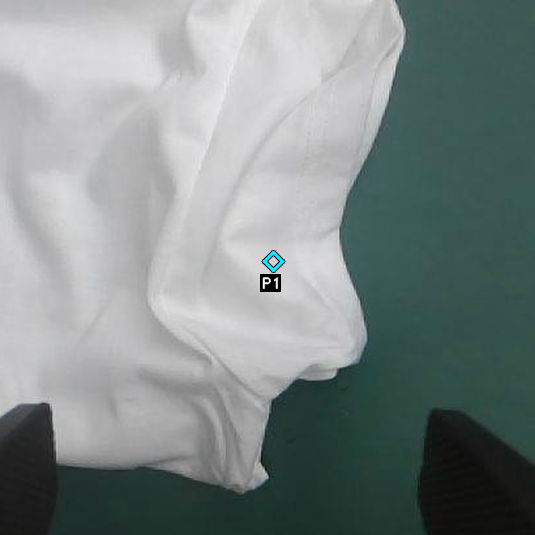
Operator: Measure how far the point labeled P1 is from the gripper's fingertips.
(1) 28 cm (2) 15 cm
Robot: 2
